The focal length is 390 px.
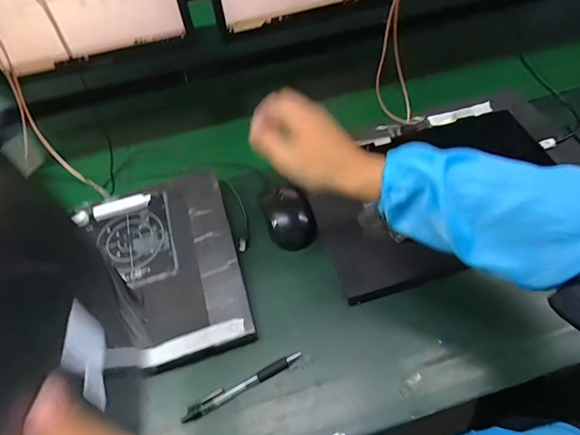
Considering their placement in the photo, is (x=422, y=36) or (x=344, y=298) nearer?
(x=344, y=298)

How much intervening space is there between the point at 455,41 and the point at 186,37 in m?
0.92

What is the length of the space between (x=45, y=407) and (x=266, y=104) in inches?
12.96

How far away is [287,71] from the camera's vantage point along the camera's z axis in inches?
33.95

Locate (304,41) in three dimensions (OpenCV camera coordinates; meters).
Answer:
(0.031, -0.370, 0.820)

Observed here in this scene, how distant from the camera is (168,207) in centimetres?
54.4

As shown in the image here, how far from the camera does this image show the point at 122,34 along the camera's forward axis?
0.70 metres

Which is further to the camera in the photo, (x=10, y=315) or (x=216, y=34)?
(x=216, y=34)

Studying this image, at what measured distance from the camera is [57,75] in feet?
2.33

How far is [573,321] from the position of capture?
34.5 cm

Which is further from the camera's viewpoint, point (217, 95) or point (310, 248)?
point (217, 95)

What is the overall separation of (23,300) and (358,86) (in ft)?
2.44

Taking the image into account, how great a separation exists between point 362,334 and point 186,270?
22.9 centimetres

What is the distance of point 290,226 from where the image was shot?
527 mm

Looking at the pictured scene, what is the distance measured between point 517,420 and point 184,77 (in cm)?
85.1

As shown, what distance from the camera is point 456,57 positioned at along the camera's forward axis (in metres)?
1.30

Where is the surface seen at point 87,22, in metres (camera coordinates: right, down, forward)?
(-0.347, -0.335, 0.669)

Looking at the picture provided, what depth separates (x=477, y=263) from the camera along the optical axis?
0.37 meters

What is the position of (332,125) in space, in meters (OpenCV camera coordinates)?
(0.044, -0.095, 0.403)

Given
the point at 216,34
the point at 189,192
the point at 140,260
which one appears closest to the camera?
the point at 140,260

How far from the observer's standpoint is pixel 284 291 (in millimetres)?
492

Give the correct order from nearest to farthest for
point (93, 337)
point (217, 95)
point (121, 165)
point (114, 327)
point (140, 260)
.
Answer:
point (93, 337) → point (114, 327) → point (140, 260) → point (121, 165) → point (217, 95)

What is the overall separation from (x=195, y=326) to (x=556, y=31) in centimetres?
96.0
